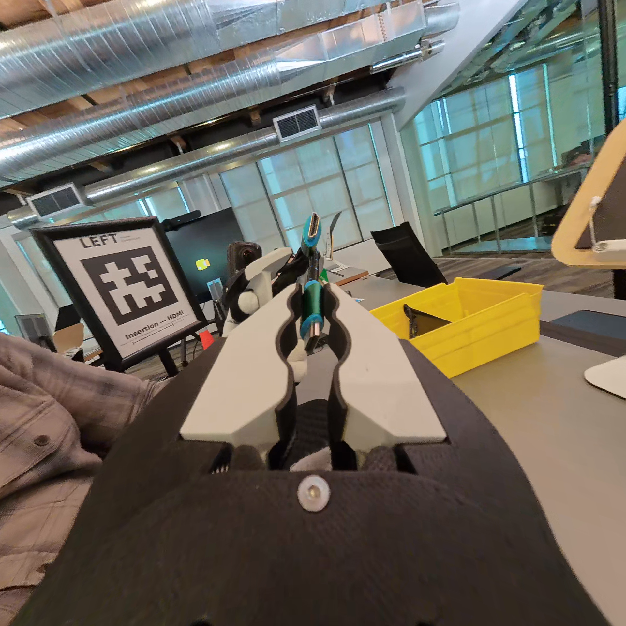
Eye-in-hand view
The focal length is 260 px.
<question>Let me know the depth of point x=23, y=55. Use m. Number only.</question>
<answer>1.84</answer>
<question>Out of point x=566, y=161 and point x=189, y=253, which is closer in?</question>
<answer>point x=189, y=253</answer>
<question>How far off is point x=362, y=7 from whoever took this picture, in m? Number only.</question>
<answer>2.35</answer>
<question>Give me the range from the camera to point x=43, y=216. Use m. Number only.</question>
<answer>3.83</answer>
